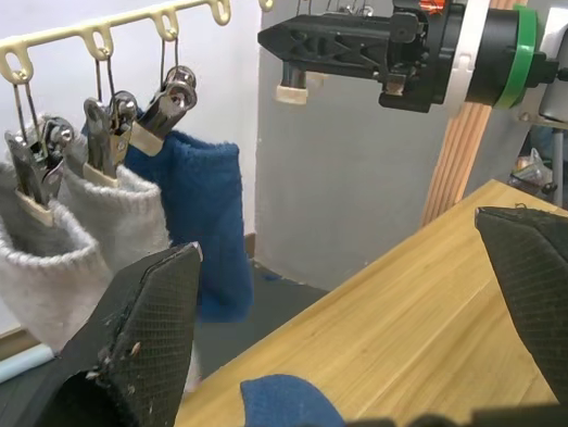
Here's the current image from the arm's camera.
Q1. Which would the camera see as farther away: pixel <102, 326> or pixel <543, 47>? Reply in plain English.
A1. Pixel <543, 47>.

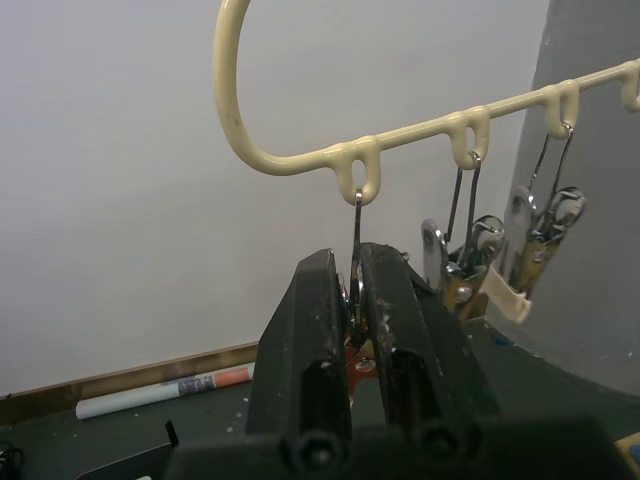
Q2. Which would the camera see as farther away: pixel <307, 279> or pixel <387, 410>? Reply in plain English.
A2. Pixel <307, 279>.

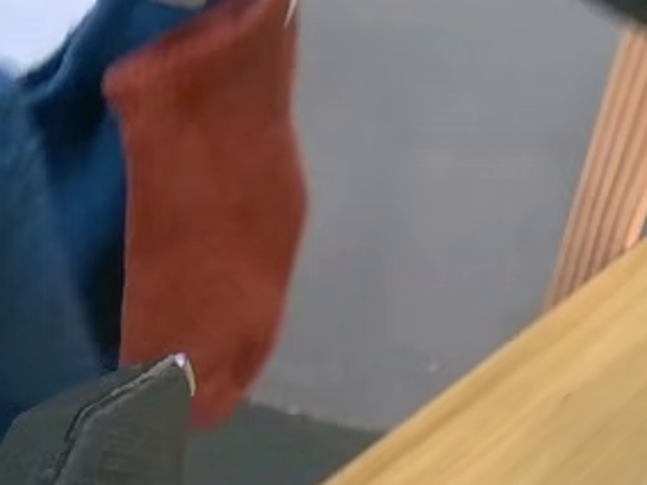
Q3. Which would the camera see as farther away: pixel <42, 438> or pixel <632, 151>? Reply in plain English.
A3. Pixel <632, 151>.

